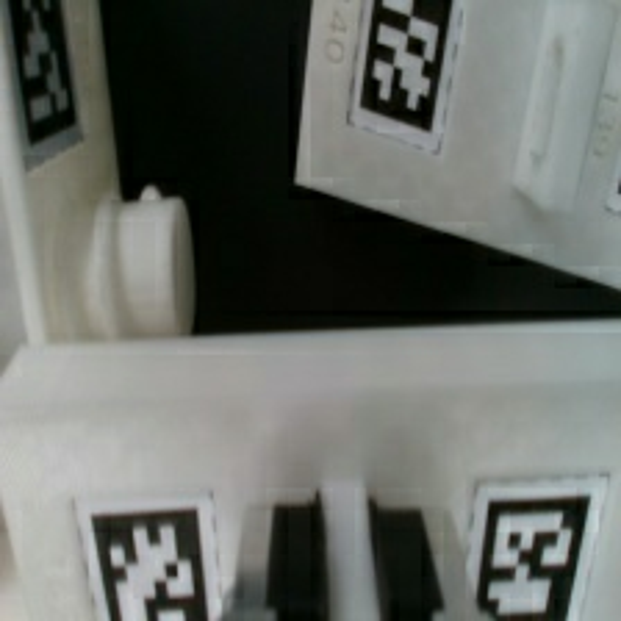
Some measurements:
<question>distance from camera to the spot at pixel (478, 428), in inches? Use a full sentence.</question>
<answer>The spot at pixel (478, 428) lies at roughly 2.8 inches from the camera.</answer>
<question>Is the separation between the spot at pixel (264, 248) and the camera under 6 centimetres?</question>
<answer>No.</answer>
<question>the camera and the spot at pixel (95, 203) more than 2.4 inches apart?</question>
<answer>Yes.</answer>
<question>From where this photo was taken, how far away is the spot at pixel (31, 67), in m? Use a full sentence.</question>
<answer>Measured from the camera, the spot at pixel (31, 67) is 0.087 metres away.</answer>
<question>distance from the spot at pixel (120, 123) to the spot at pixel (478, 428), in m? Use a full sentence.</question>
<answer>A straight line from the spot at pixel (120, 123) to the spot at pixel (478, 428) would be 0.107 metres long.</answer>
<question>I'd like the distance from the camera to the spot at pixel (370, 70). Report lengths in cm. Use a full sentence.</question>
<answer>The depth of the spot at pixel (370, 70) is 11.9 centimetres.</answer>
